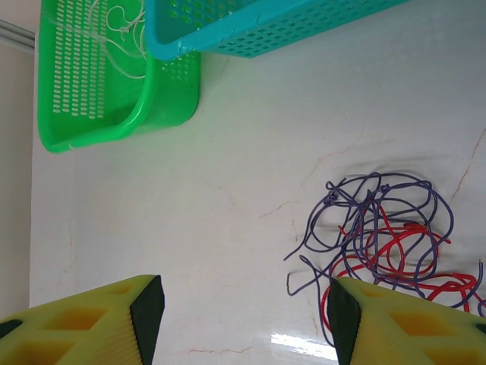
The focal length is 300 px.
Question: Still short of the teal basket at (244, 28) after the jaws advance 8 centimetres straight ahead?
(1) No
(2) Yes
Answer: (2)

